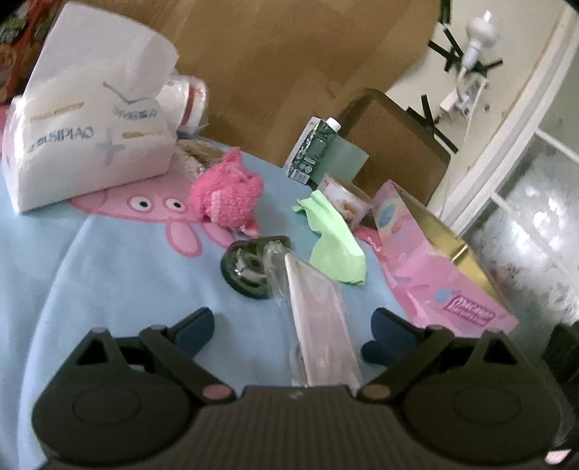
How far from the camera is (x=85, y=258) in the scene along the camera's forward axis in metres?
0.127

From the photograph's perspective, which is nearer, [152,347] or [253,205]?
[152,347]

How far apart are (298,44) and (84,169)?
0.412 m

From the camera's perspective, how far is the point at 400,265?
346 millimetres

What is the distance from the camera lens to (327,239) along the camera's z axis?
0.965ft

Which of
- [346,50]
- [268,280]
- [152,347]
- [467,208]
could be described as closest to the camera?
[152,347]

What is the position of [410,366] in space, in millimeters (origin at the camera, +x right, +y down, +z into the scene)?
(34, 35, 70)

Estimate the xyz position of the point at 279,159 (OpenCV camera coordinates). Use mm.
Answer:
(-33, -177, 520)

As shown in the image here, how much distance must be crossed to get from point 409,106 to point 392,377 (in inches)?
24.34

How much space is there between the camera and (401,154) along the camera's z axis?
0.560 m

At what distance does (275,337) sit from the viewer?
0.171 meters

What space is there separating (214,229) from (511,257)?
0.761 metres

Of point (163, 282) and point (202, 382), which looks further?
point (163, 282)

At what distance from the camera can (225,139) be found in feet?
1.505

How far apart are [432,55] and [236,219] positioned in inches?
22.87

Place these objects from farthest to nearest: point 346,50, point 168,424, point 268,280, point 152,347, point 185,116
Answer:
point 346,50, point 185,116, point 268,280, point 152,347, point 168,424

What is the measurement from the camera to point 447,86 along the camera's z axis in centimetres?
48.7

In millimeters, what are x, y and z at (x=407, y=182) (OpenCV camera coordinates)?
(276, -164, 616)

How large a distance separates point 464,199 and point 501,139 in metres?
0.240

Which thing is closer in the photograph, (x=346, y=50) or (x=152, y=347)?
(x=152, y=347)

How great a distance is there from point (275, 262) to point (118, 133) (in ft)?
0.537

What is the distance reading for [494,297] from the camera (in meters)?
0.459

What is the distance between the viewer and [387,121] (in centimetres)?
50.2
